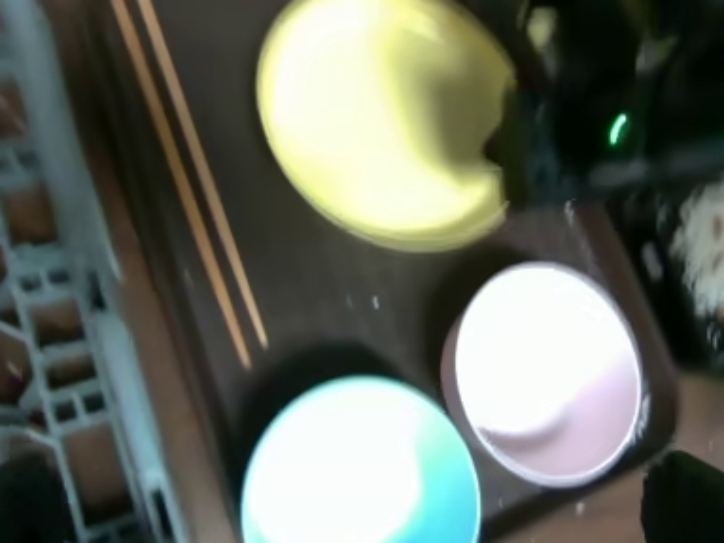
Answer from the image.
The move from the bowl at (541,360) to the yellow plate at (386,70) in camera left/right, up/down and forward/back is 9.5 centimetres to the left, 19.1 centimetres up and 2.9 centimetres forward.
Carrying the black tray at (362,303) to the bowl at (541,360) means a horizontal move to the right in the frame.
Considering only the image's vertical axis, the way the black tray at (362,303) lies from the yellow plate at (386,70) is down.
